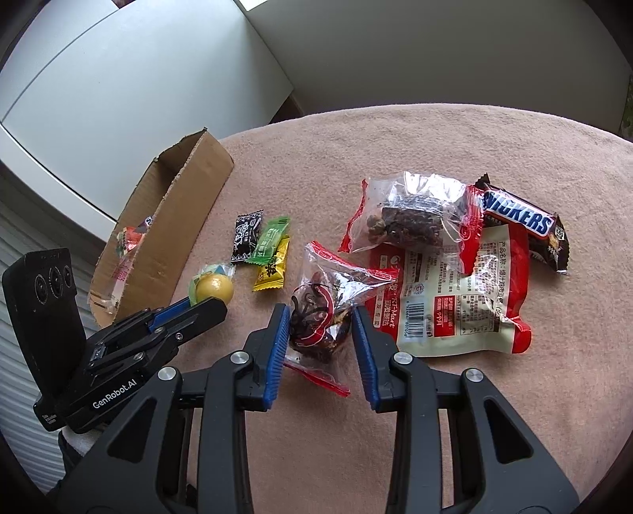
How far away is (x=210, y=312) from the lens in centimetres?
14.5

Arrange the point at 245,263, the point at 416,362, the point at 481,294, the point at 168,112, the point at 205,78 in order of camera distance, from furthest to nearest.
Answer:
the point at 205,78, the point at 168,112, the point at 245,263, the point at 481,294, the point at 416,362

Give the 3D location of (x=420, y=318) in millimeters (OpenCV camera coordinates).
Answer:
(55, 37, 119)

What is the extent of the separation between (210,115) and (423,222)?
520mm

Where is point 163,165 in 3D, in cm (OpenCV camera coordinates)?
(-26.2, -14.3, 33.4)

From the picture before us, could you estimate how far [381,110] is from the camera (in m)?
0.219

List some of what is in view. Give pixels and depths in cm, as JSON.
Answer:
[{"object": "date bag", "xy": [323, 320], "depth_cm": 10.8}]

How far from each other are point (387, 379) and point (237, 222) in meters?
0.191

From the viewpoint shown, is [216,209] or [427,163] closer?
[427,163]

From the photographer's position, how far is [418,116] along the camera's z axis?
0.638ft

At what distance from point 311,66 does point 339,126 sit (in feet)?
1.727

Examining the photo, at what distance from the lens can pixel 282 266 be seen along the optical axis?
17.5 cm

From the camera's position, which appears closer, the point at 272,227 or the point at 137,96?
the point at 272,227

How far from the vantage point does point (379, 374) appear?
0.233 feet

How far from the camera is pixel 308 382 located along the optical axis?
132 mm

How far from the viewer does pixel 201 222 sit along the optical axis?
0.257 meters

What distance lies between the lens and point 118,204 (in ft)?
1.016

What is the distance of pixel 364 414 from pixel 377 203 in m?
0.123
